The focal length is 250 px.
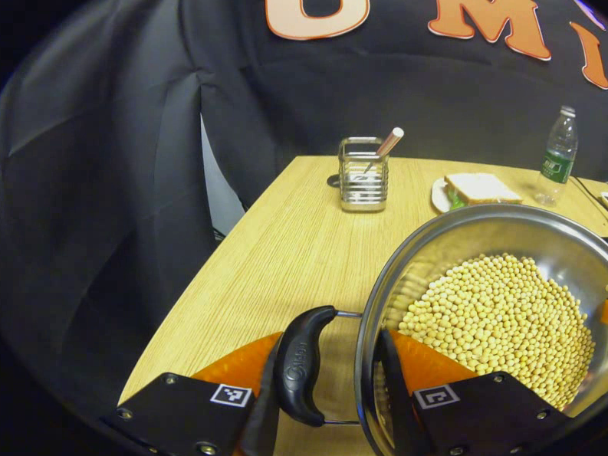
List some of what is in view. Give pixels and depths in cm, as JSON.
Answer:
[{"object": "black side handle", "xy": [300, 373], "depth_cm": 9.2}, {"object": "steel pot", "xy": [517, 228], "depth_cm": 16.4}]

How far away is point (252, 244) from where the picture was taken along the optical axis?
29.2 centimetres

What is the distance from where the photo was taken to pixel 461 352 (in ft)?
0.423

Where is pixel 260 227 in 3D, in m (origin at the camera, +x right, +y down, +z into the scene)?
(-0.059, -0.001, 0.323)

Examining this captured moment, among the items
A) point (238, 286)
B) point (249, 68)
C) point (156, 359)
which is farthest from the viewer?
point (249, 68)

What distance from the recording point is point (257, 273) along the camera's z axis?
0.250m

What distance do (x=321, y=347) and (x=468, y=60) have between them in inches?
27.38

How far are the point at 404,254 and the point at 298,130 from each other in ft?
1.887

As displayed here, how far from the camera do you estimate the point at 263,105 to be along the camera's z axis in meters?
0.596

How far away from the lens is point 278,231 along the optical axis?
31.1cm

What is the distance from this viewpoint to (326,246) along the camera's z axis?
0.279 meters

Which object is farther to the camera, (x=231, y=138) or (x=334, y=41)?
(x=231, y=138)

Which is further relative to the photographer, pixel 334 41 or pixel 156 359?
pixel 334 41

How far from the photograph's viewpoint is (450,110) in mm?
442

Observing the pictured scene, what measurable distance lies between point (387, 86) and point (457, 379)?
0.625 meters

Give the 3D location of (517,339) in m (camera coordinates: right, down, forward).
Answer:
(0.165, 0.108, 0.116)

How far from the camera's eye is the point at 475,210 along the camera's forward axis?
166mm

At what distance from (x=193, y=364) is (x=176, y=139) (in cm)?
58.2
